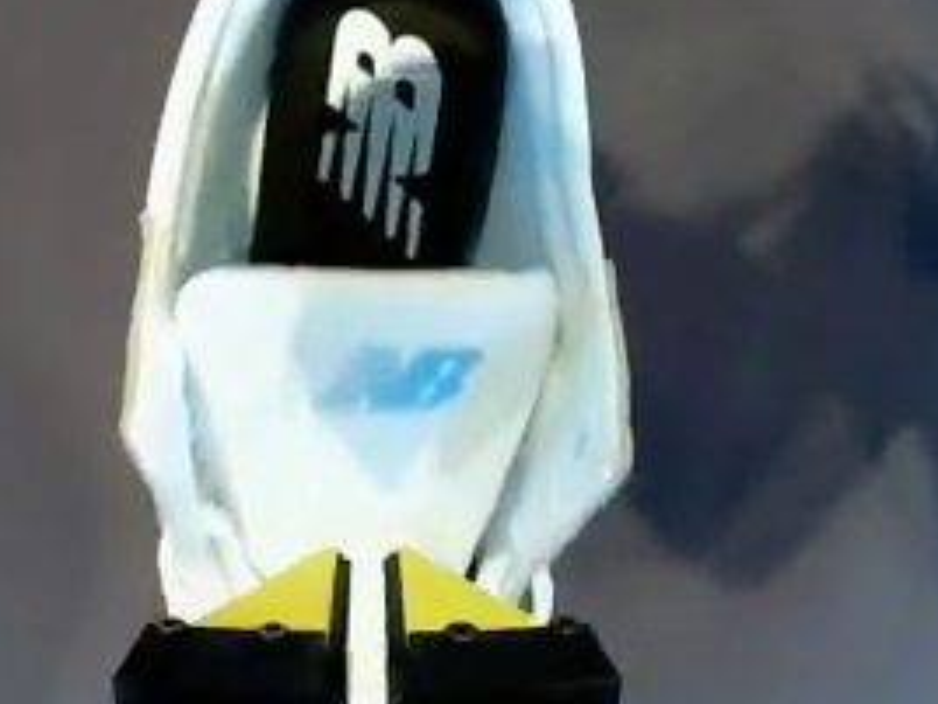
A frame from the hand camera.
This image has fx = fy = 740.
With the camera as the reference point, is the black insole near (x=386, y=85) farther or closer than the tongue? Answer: farther
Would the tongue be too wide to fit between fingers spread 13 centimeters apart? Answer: no
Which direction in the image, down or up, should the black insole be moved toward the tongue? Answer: down
